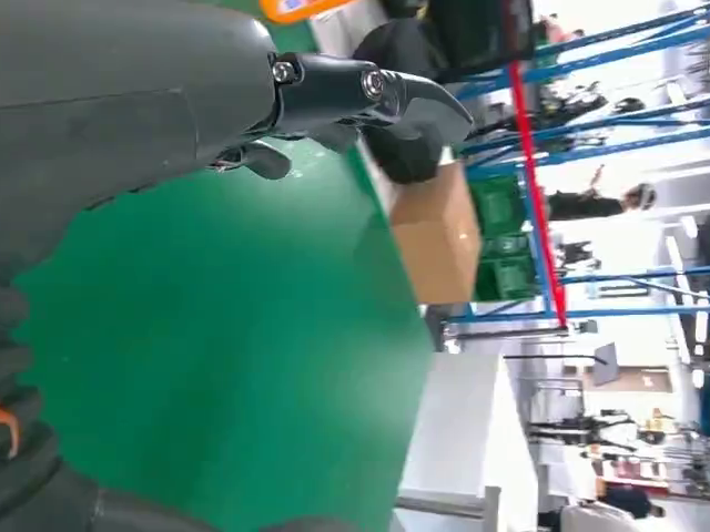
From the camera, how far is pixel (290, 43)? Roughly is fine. 26in
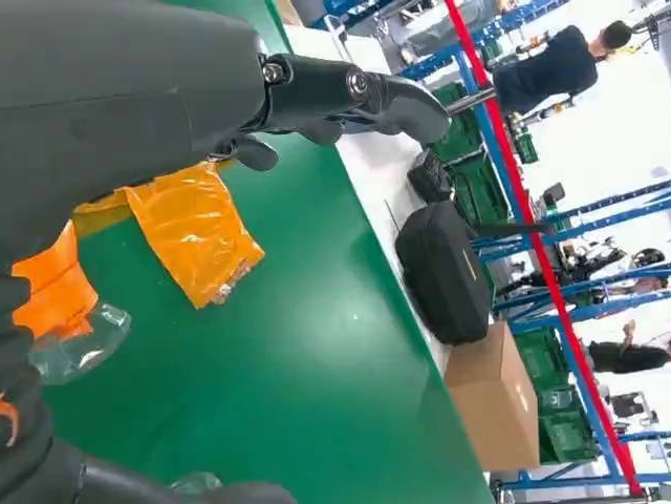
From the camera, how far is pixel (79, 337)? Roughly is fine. 11in
